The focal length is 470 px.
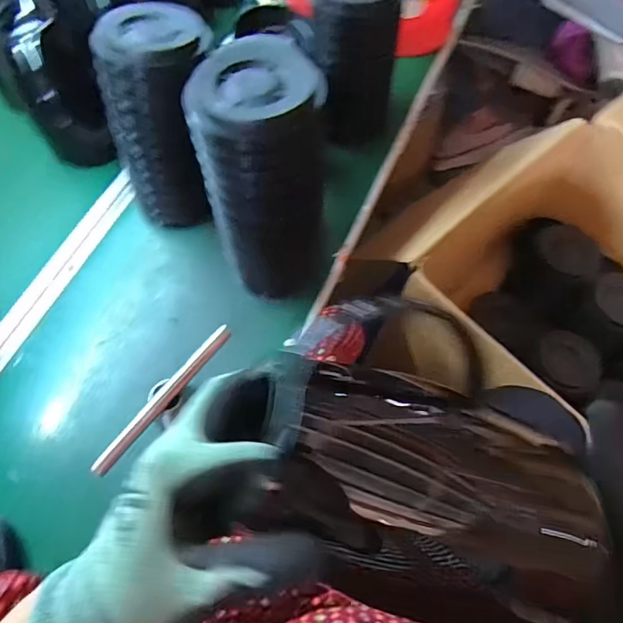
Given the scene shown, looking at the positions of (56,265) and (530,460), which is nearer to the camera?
(530,460)

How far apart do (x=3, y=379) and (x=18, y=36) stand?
1.422ft

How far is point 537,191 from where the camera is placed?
921mm

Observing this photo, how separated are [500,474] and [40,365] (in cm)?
56.4

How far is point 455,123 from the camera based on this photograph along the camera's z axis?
163.9cm

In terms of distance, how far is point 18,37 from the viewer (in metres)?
0.588

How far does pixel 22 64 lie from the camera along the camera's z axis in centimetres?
56.6

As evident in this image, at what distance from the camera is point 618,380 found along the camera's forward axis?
2.777 ft

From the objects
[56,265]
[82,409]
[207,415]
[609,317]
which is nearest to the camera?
[207,415]

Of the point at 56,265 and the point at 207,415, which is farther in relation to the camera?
the point at 56,265

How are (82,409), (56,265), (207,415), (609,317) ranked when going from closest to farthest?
(207,415), (82,409), (56,265), (609,317)

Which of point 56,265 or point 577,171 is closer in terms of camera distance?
point 56,265

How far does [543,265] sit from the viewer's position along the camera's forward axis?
89.5 centimetres

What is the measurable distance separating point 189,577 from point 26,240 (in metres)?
0.840

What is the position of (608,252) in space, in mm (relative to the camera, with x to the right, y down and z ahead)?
(596, -120, 937)

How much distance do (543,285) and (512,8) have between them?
71.2cm

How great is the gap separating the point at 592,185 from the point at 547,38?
0.516m

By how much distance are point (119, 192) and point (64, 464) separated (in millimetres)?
388

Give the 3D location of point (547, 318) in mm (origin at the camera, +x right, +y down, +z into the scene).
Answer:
(457, 13, 901)

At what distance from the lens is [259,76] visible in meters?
0.421

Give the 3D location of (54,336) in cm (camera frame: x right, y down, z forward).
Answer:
(-33.9, 3.3, 61.5)

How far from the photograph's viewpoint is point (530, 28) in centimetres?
113.8

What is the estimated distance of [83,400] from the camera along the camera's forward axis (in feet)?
1.891
